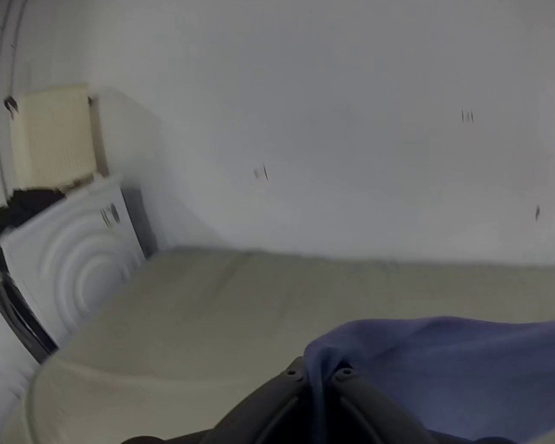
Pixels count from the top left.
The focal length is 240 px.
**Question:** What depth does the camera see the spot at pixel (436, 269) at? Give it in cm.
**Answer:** 53.1 cm

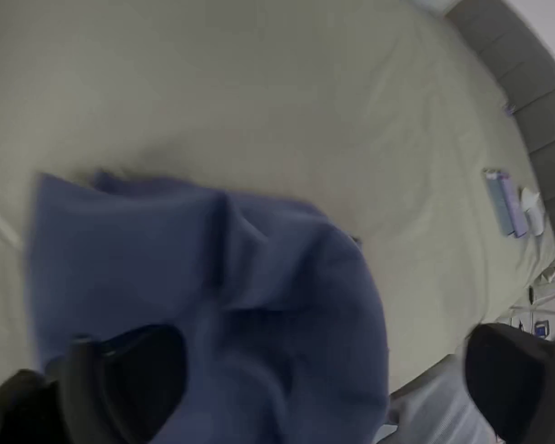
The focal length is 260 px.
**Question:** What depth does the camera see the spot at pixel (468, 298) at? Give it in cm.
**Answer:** 28.0 cm

